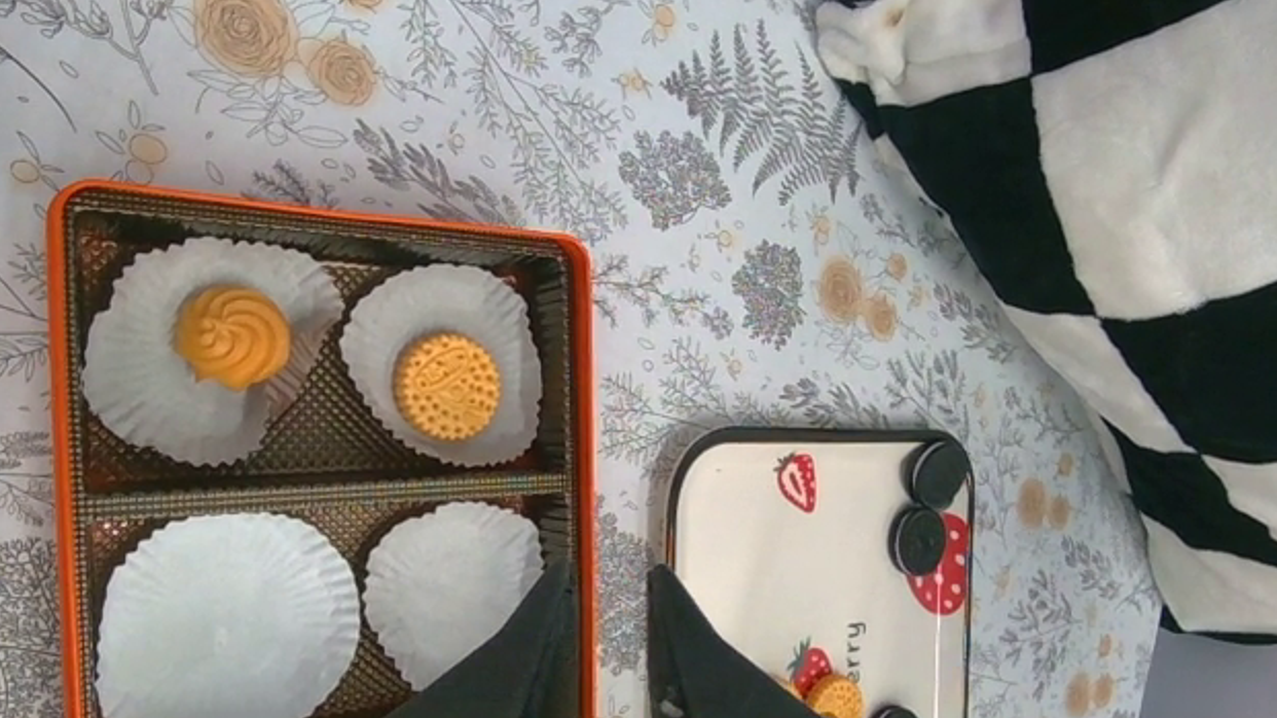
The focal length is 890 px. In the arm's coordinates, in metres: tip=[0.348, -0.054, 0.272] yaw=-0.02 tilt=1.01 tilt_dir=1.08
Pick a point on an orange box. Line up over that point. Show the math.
Orange box: pixel (60, 474)
Spot straight below the gripper: (265, 500)
Gap right in the picture: about -0.070 m
Gap up in the picture: about 0.013 m
Picture right, in the arm's axes = (cos(yaw), sin(yaw)) = (cos(-0.02), sin(-0.02)) = (1.000, -0.020)
Picture up, in the arm's axes = (-sin(yaw), cos(yaw)) = (0.020, 1.000)
Move = gap right * picture right + gap up * picture up = -0.070 * (1.000, -0.020) + 0.013 * (0.020, 1.000) = (-0.070, 0.014) m
Goal = tip + move = (0.348, -0.054) + (-0.070, 0.014) = (0.278, -0.040) m
Length of the move = sqrt((-0.070)^2 + 0.014^2) = 0.071 m
Lined up before moving (within 0.02 m)? 0.071 >= 0.02, so no
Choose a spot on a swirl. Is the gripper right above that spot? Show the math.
Swirl: pixel (233, 336)
Spot straight below the gripper: (265, 500)
Gap right in the picture: about -0.012 m
Gap up in the picture: about 0.063 m
Picture right, in the arm's axes = (cos(yaw), sin(yaw)) = (cos(-0.02), sin(-0.02)) = (1.000, -0.020)
Picture up, in the arm's axes = (-sin(yaw), cos(yaw)) = (0.020, 1.000)
Move = gap right * picture right + gap up * picture up = -0.012 * (1.000, -0.020) + 0.063 * (0.020, 1.000) = (-0.011, 0.063) m
Goal = tip + move = (0.348, -0.054) + (-0.011, 0.063) = (0.337, 0.009) m
Length of the move = sqrt((-0.011)^2 + 0.063^2) = 0.064 m
Lined up (within 0.02 m)? 0.064 >= 0.02, so no
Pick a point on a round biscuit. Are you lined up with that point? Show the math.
Round biscuit: pixel (449, 385)
Spot straight below the gripper: (265, 500)
Gap right in the picture: about 0.079 m
Gap up in the picture: about 0.048 m
Picture right, in the arm's axes = (cos(yaw), sin(yaw)) = (cos(-0.02), sin(-0.02)) = (1.000, -0.020)
Picture up, in the arm's axes = (-sin(yaw), cos(yaw)) = (0.020, 1.000)
Move = gap right * picture right + gap up * picture up = 0.079 * (1.000, -0.020) + 0.048 * (0.020, 1.000) = (0.080, 0.046) m
Goal = tip + move = (0.348, -0.054) + (0.080, 0.046) = (0.428, -0.008) m
Length of the move = sqrt(0.080^2 + 0.046^2) = 0.092 m
Lined up (within 0.02 m)? 0.092 >= 0.02, so no
